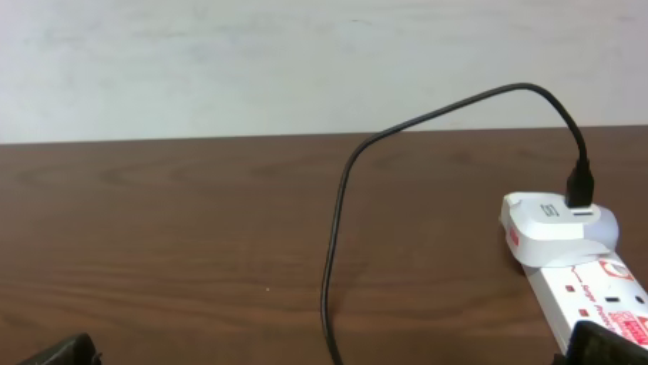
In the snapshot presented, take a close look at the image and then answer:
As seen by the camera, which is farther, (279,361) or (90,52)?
(90,52)

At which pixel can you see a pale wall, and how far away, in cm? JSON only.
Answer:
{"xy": [155, 34], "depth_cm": 58.2}

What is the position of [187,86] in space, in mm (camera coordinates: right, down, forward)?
(-180, -126, 612)

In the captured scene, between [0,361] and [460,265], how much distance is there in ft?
1.108

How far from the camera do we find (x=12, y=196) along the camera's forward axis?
1.730ft

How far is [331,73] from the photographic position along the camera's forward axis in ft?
1.937

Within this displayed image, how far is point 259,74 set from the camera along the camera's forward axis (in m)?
0.598

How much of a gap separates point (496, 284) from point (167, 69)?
0.477 meters

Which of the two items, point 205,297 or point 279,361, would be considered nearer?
point 279,361

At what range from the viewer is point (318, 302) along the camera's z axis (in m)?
0.336

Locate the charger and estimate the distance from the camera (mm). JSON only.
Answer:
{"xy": [560, 230], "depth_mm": 321}

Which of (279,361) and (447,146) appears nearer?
(279,361)

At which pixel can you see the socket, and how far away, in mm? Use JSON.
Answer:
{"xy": [604, 298], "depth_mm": 283}

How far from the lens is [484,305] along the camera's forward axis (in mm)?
320

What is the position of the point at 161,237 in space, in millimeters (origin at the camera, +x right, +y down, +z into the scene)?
(-151, 51, 428)

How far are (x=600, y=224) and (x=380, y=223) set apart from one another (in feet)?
0.564

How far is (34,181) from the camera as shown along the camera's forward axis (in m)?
0.553

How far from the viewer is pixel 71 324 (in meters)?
0.336

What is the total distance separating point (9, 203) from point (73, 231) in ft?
0.411

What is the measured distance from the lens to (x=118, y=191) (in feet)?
1.685
